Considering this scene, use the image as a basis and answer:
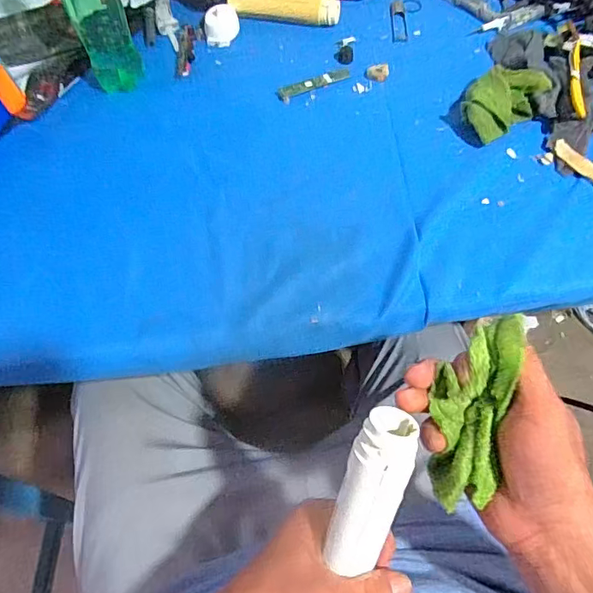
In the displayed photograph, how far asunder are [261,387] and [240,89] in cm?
65.3

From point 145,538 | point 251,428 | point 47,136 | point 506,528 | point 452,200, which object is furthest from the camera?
point 251,428

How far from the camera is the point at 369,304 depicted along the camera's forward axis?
1.433 feet

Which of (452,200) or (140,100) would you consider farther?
(140,100)

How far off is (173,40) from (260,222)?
0.334m

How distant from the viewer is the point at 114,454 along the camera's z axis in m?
0.482

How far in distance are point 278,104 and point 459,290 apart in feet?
1.013

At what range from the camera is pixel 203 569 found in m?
0.416

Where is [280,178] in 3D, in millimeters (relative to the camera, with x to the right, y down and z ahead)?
(-17, -128, 519)

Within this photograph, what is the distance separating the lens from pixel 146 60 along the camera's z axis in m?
0.617

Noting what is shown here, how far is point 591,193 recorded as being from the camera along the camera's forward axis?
19.06 inches

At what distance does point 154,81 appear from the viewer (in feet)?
1.954

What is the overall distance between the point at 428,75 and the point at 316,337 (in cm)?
37.3

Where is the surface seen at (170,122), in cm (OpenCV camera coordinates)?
(-14.8, -20.6, 55.9)

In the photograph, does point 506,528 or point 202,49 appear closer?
point 506,528

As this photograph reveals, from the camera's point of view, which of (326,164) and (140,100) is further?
(140,100)

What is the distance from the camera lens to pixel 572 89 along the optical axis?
0.510 m

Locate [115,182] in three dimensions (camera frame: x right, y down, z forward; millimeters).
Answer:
(-201, -127, 526)

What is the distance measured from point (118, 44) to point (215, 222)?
25.1 centimetres

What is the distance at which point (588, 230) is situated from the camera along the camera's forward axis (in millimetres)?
466

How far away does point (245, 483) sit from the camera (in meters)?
0.467

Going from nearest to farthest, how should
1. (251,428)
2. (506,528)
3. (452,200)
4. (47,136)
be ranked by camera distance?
(506,528) → (452,200) → (47,136) → (251,428)

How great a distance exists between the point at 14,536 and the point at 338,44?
1.083 meters
